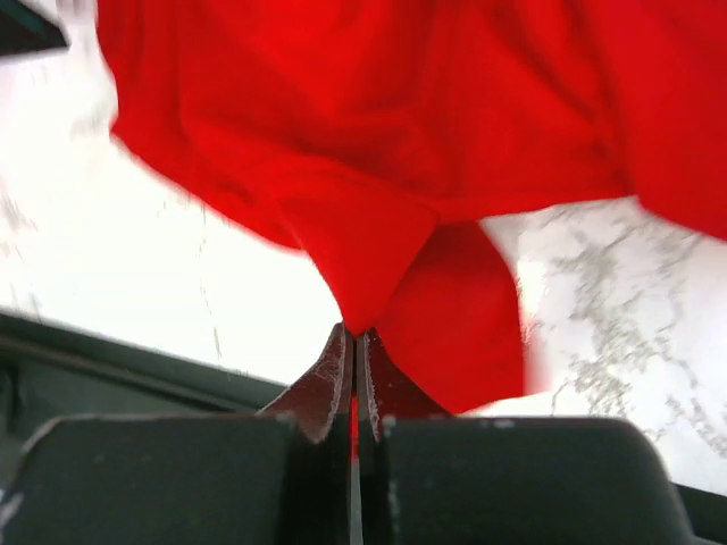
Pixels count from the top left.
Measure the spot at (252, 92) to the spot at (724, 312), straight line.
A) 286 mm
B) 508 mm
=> A
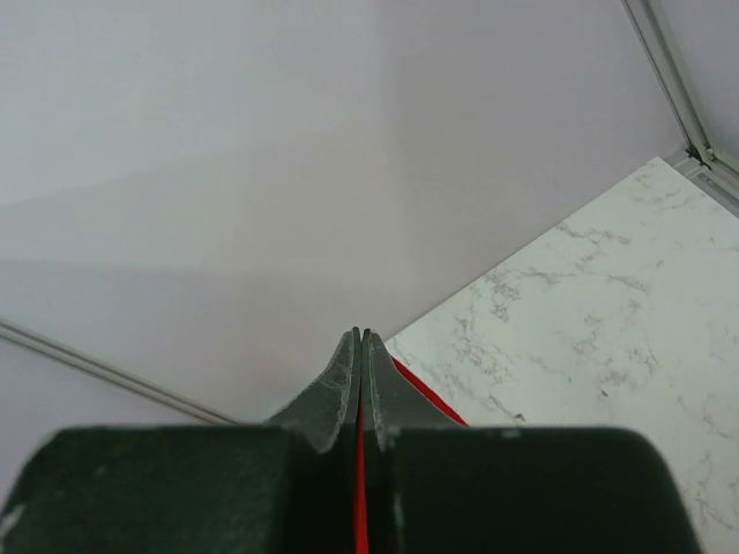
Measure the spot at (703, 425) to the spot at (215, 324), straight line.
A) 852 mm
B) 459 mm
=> A
